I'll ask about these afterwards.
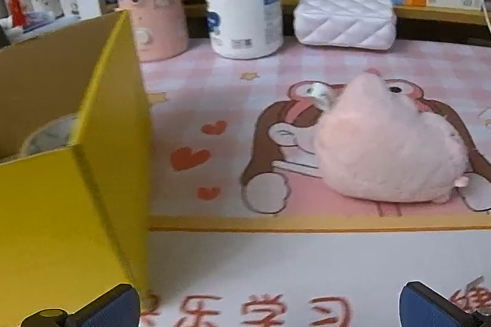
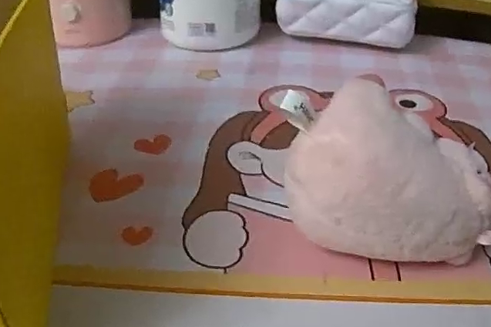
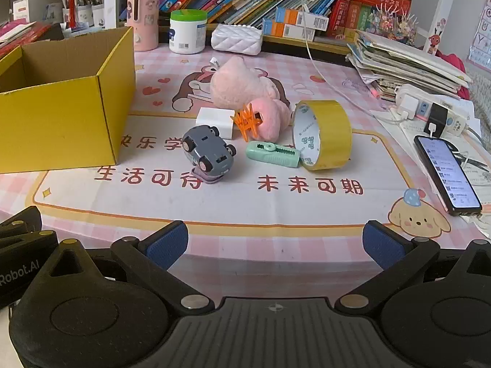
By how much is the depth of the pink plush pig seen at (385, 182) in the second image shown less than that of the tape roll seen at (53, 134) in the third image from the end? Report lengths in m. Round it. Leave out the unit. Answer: 0.08
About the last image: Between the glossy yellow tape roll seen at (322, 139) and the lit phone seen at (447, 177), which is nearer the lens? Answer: glossy yellow tape roll
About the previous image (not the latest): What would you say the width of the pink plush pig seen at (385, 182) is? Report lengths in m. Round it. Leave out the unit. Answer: 0.07
